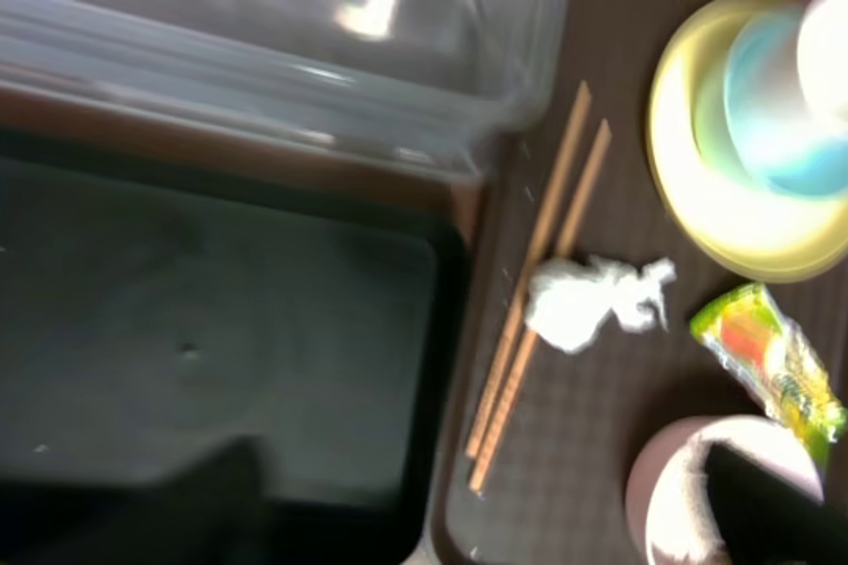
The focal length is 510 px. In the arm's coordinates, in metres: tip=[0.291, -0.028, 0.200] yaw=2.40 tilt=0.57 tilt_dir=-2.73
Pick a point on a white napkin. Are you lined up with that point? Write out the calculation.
White napkin: pixel (578, 292)
Where the gripper would land: (386, 363)
Offset right in the picture ≈ 0.106 m
Offset up in the picture ≈ 0.041 m
Picture right, in the arm's axes = (cos(yaw), sin(yaw)) = (cos(2.40), sin(2.40)) = (-0.737, 0.675)
Picture up, in the arm's axes = (-sin(yaw), cos(yaw)) = (-0.675, -0.737)
Move = offset right × picture right + offset up × picture up = 0.106 × (-0.737, 0.675) + 0.041 × (-0.675, -0.737) = (-0.106, 0.041) m
New position = tip + move = (0.291, -0.028) + (-0.106, 0.041) = (0.185, 0.013) m
Length of the move = √((-0.106)² + 0.041²) = 0.114 m
Lined up (within 0.02 m)? 0.114 ≥ 0.02, so no
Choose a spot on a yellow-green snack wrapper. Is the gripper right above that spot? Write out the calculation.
Yellow-green snack wrapper: pixel (743, 328)
Where the gripper would land: (386, 363)
Offset right in the picture ≈ 0.235 m
Offset up in the picture ≈ 0.020 m
Picture right, in the arm's axes = (cos(yaw), sin(yaw)) = (cos(2.40), sin(2.40)) = (-0.737, 0.675)
Picture up, in the arm's axes = (-sin(yaw), cos(yaw)) = (-0.675, -0.737)
Move = offset right × picture right + offset up × picture up = 0.235 × (-0.737, 0.675) + 0.020 × (-0.675, -0.737) = (-0.187, 0.144) m
New position = tip + move = (0.291, -0.028) + (-0.187, 0.144) = (0.104, 0.116) m
Length of the move = √((-0.187)² + 0.144²) = 0.236 m
Lined up (within 0.02 m)? 0.236 ≥ 0.02, so no
